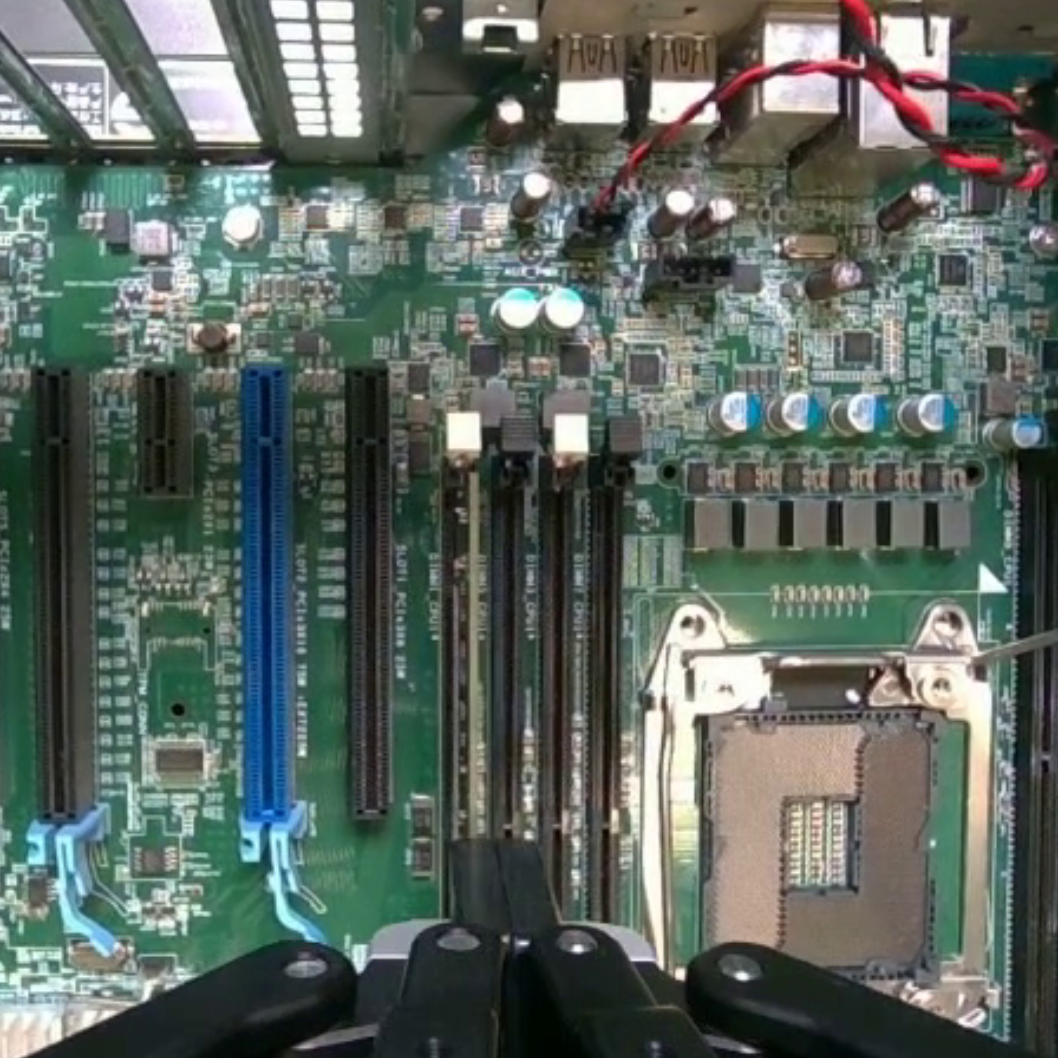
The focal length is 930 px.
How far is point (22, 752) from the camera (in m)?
0.19
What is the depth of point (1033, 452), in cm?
19.7
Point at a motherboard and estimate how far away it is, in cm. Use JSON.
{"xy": [197, 544], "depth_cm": 19.3}
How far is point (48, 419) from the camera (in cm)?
18.5
